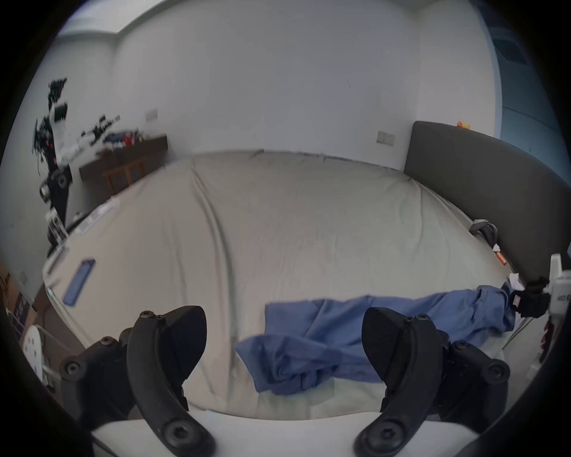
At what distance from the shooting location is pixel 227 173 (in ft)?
2.580

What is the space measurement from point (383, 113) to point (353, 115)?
0.906 feet

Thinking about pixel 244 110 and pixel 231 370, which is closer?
pixel 231 370

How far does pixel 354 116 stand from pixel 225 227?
1327 millimetres

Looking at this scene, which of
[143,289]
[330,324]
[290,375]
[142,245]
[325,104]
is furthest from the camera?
[325,104]

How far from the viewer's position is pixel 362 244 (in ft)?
1.292

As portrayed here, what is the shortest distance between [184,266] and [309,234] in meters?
0.298

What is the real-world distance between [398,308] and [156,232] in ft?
1.946

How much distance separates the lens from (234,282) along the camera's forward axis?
288mm

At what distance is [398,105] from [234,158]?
143.1 centimetres

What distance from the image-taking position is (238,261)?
33.0cm

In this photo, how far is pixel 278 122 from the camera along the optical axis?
1.163 meters

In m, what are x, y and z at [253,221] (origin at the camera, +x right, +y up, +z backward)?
(-0.088, 0.021, -0.450)

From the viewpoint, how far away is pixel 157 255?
31.9 cm

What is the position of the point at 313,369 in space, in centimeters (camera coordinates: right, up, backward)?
(3.5, -17.6, -16.3)

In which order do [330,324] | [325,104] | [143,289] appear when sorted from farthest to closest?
[325,104]
[143,289]
[330,324]

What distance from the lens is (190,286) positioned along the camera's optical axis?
0.269 metres

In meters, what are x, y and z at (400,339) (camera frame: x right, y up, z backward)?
(0.049, -0.047, -0.051)

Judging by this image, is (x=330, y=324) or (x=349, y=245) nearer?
(x=330, y=324)

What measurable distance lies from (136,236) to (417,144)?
1.805 metres

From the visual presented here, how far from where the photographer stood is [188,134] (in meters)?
1.203

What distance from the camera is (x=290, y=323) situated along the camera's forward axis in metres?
0.224
